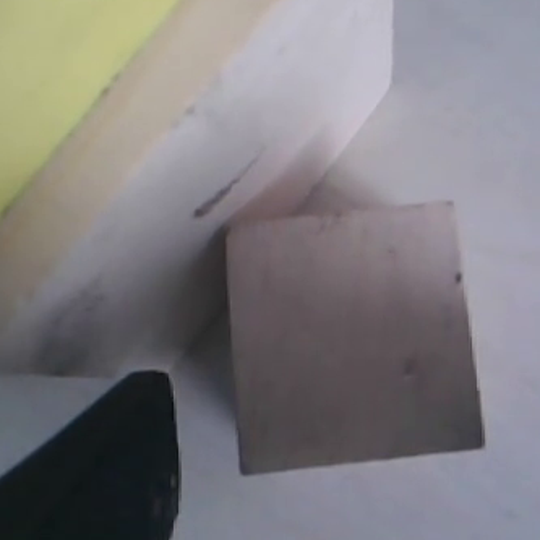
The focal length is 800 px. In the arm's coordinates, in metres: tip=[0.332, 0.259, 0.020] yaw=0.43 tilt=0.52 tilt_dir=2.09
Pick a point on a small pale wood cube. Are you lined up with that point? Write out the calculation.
Small pale wood cube: pixel (352, 349)
Where the gripper would land: (384, 426)
Error right in the picture ≈ -0.005 m
Error up in the picture ≈ 0.011 m
Picture right, in the arm's axes = (cos(yaw), sin(yaw)) = (cos(0.43), sin(0.43)) = (0.909, 0.417)
Picture up, in the arm's axes = (-sin(yaw), cos(yaw)) = (-0.417, 0.909)
Move = error right · picture right + error up · picture up = -0.005 · (0.909, 0.417) + 0.011 · (-0.417, 0.909) = (-0.009, 0.008) m
Target = tip + move = (0.332, 0.259) + (-0.009, 0.008) = (0.323, 0.267) m
Distance to move = √((-0.009)² + 0.008²) = 0.012 m
Lined up (within 0.02 m)? 0.012 < 0.02, so yes
